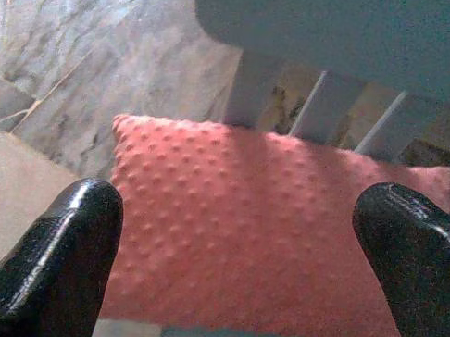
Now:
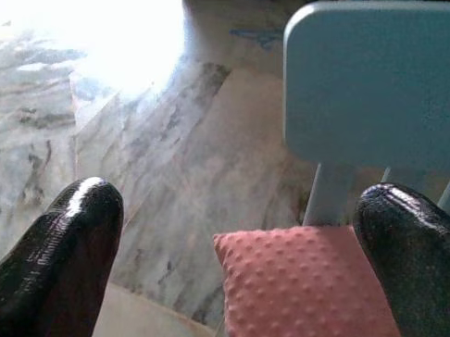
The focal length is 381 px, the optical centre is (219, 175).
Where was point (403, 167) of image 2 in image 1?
[340, 71]
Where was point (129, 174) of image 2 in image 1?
[69, 28]
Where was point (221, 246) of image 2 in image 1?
[118, 129]
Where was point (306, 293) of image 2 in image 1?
[190, 199]
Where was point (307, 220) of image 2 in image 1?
[224, 117]
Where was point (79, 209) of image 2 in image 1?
on the gripper
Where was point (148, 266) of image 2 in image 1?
[73, 135]
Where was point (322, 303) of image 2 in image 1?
[205, 212]
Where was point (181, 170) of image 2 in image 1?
[130, 35]
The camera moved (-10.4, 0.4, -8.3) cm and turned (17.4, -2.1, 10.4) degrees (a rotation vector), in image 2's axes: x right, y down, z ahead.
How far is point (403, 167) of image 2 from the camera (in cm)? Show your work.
Match in image 1: (340, 71)
Lens distortion: small
Corrected for the turn = (340, 71) rotated by (-17.4, 2.1, -10.4) degrees = (340, 168)
Disparity in x = 340 - 403 = -63 px
Pixels from centre = 340 - 219 = 121 px
Depth = (focal length · move right - pixels from centre · move ahead) / disparity = (381 · (-10.4) - 121 · (-8.3)) / (-63) = (-3962.4 - (-1004.3)) / (-63) = -2958.1 / (-63) = 47.0 cm
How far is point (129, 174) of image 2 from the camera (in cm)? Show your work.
Match in image 1: (69, 28)
Lens distortion: small
Corrected for the turn = (69, 28) rotated by (-17.4, 2.1, -10.4) degrees = (80, 177)
Disparity in x = 80 - 129 = -49 px
Pixels from centre = 80 - 219 = -139 px
Depth = (focal length · move right - pixels from centre · move ahead) / disparity = (381 · (-10.4) - (-139) · (-8.3)) / (-49) = (-3962.4 - 1153.7) / (-49) = -5116.1 / (-49) = 104.4 cm
